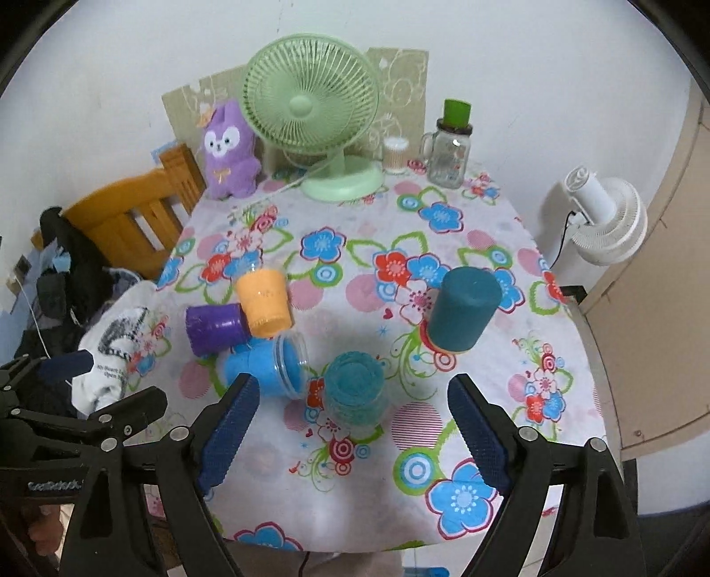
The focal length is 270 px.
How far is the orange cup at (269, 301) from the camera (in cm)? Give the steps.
True size ~ 6.1 cm
Endpoints: (242, 311), (288, 295)
Size in pixels = sqrt((288 - 242)**2 + (311 - 295)**2) = 49 px
Distance from the camera = focal length * true size / size in pixels = 270 * 6.1 / 49 = 33.6 cm
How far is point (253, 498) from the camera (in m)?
0.234
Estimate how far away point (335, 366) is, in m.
0.237
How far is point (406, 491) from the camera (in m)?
0.236
